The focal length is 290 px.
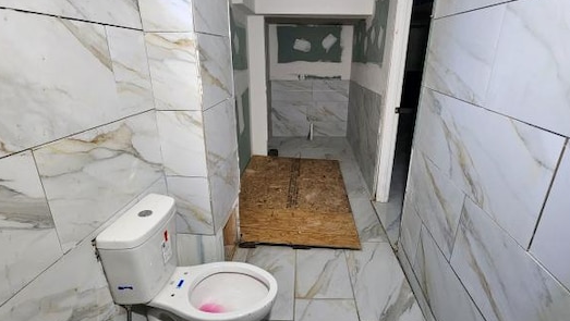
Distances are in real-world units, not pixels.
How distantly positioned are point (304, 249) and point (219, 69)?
1.41m

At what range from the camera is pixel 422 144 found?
167 cm

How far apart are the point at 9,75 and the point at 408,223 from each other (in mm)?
2008

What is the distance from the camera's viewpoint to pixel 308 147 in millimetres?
4412

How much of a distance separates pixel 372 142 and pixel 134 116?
2.32 m

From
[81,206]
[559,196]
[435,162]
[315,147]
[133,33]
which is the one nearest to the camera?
[559,196]

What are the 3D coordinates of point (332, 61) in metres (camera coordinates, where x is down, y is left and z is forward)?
(-1.58, -0.77, 4.51)

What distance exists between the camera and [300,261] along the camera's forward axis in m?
2.05

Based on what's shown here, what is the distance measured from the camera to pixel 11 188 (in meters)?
0.76

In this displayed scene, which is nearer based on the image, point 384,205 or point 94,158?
point 94,158

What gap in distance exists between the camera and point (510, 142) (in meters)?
0.96

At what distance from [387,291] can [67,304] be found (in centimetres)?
164

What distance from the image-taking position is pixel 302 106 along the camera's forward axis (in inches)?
187

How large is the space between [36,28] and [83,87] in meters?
0.21

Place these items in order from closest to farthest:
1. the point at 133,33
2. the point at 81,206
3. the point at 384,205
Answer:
the point at 81,206
the point at 133,33
the point at 384,205

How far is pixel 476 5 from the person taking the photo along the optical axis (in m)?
1.15

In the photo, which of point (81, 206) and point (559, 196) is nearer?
point (559, 196)

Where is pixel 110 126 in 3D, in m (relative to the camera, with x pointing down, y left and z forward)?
(-0.13, 0.67, 1.12)

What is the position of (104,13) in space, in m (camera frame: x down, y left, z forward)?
(-0.55, 0.67, 1.06)

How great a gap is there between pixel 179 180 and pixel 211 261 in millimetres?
546

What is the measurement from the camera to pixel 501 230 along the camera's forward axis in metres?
1.00

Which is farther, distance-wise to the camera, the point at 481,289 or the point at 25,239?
the point at 481,289

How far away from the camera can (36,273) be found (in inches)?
32.6
